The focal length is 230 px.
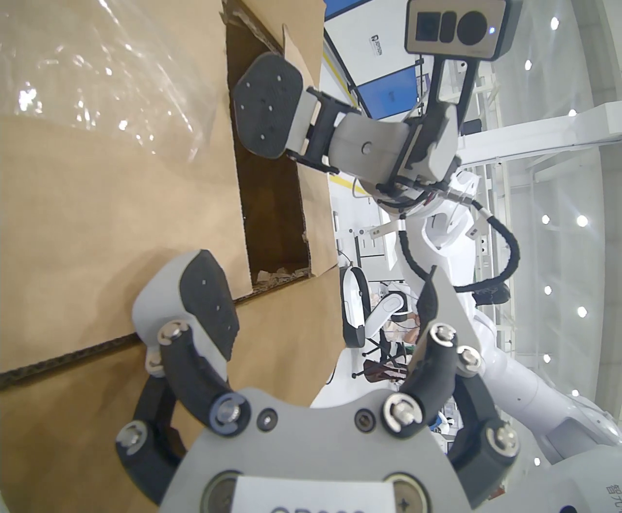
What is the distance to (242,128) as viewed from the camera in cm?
14.4

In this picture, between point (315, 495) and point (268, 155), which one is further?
point (268, 155)

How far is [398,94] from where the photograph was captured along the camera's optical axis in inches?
153.64

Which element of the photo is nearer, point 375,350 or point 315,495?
point 315,495

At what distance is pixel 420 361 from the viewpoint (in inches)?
3.03

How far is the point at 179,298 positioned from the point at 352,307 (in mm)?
1992

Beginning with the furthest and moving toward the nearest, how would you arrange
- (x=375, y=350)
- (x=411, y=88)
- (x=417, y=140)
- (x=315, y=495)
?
(x=411, y=88) → (x=375, y=350) → (x=417, y=140) → (x=315, y=495)

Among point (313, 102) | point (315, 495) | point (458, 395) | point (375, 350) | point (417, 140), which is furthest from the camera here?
point (375, 350)

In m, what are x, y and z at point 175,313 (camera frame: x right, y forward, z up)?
(-0.050, 0.079, -0.020)

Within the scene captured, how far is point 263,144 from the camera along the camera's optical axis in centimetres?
15.3

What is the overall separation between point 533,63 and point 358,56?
3.831 meters

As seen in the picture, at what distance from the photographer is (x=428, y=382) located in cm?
6.7

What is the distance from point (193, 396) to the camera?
0.064 metres

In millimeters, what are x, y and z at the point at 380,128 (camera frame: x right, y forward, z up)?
(40, 146, 81)

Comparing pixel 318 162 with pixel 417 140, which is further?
pixel 318 162

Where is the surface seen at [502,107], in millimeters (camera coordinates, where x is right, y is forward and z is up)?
(3920, 4635, 3178)

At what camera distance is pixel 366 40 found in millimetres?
2773

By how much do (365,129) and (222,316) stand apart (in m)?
0.141

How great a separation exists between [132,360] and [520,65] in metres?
7.002

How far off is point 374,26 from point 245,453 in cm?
380.9

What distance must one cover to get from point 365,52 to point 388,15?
57.5 centimetres

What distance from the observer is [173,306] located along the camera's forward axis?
0.080 metres

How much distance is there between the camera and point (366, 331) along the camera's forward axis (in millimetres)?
2135
